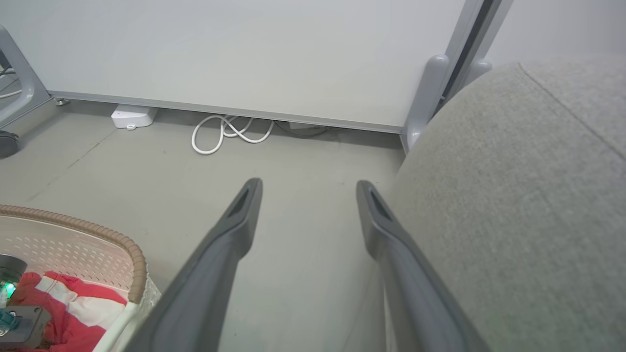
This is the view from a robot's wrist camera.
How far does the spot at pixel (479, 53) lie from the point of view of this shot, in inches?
about 16.4 inches
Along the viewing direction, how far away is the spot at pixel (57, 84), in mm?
about 569 millimetres
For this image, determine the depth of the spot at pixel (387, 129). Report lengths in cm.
about 55.1 centimetres
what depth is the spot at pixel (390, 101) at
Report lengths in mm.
about 503 millimetres
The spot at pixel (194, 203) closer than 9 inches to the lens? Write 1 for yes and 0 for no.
0
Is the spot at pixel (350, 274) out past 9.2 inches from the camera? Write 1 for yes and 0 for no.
1
